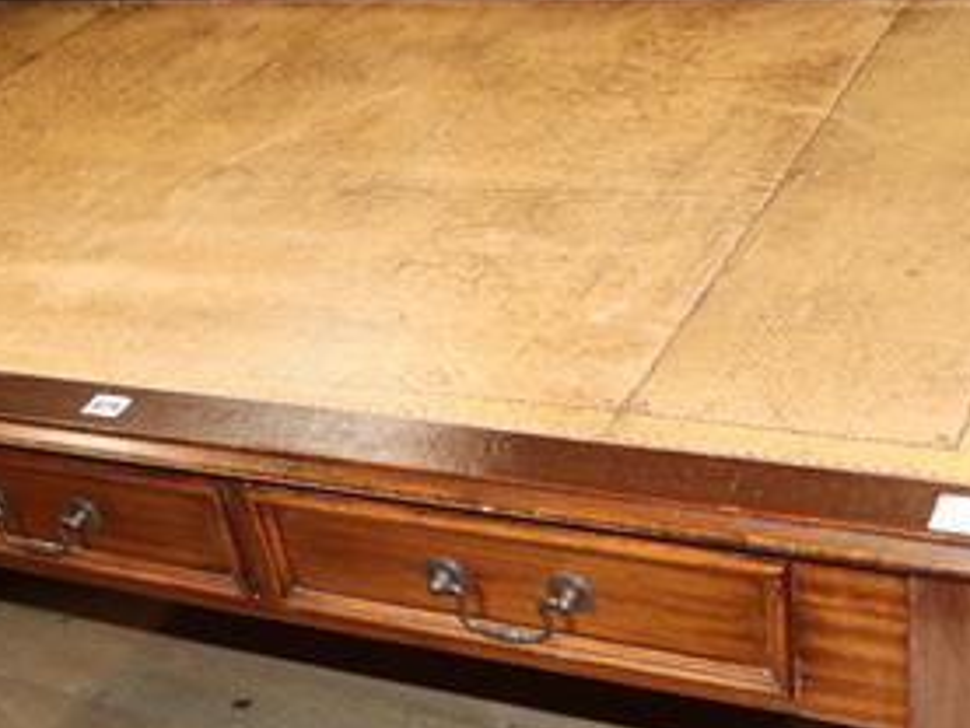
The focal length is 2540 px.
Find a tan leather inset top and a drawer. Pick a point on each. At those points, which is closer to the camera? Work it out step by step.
Tan leather inset top: pixel (439, 208), depth: about 209.8 cm
Drawer: pixel (534, 589), depth: about 185.8 cm
Depths: 185.8 < 209.8
Closer to the camera: drawer
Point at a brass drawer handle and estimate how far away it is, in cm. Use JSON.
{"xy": [548, 607], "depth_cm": 184.7}
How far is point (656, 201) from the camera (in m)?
2.034
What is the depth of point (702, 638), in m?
1.819
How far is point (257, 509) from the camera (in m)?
1.946
